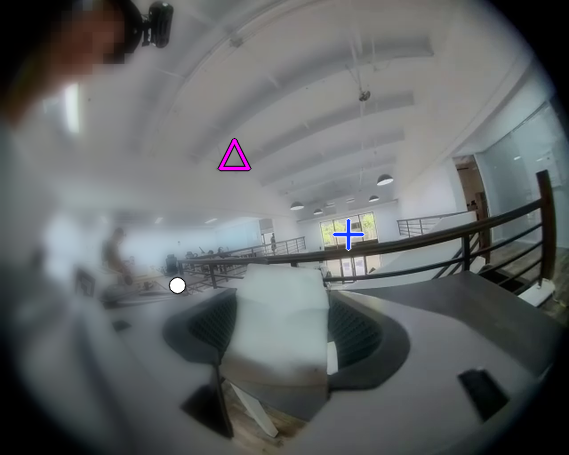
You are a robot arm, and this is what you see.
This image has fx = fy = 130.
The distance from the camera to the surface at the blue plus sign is six hundred twenty-five centimetres.
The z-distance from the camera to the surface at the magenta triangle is three hundred sixty-two centimetres.
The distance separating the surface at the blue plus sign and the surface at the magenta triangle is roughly five hundred ninety-three centimetres.
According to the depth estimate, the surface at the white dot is one hundred forty-seven centimetres from the camera.
